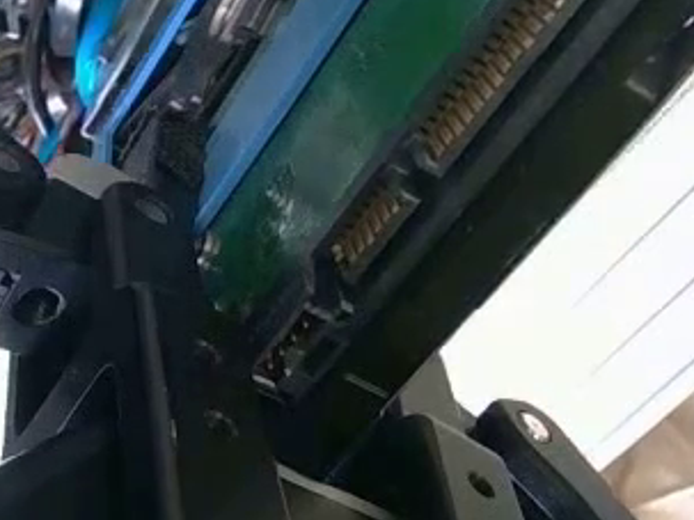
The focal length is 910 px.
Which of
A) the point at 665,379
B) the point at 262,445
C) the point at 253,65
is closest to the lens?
the point at 262,445

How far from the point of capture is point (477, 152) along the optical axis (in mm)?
94

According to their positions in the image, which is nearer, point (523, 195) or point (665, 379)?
point (523, 195)

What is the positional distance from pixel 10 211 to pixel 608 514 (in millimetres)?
76

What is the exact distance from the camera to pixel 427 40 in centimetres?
10.4

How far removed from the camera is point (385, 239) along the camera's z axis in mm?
102

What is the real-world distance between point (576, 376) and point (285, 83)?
1.302 feet

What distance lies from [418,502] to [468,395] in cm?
39.9

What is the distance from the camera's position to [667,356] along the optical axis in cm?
49.3

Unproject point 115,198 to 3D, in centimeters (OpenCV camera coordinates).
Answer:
(-2.8, -0.8, 10.9)

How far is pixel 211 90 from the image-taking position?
146 millimetres

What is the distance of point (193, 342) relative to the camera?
0.090m

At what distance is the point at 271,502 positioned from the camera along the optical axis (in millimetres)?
77

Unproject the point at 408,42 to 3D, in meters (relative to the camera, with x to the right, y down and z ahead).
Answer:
(0.007, -0.025, 0.106)

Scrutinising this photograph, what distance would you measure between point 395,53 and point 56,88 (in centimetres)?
18.3

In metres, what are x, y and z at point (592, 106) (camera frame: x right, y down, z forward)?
(0.023, -0.015, 0.091)

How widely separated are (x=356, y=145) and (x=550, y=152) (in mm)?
23

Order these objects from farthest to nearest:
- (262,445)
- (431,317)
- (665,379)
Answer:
(665,379), (431,317), (262,445)

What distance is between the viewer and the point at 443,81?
0.099 metres

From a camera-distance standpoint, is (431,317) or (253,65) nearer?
(431,317)

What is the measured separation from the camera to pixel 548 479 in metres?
0.113

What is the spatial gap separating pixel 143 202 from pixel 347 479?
4.2 cm

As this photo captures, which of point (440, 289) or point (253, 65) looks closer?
point (440, 289)
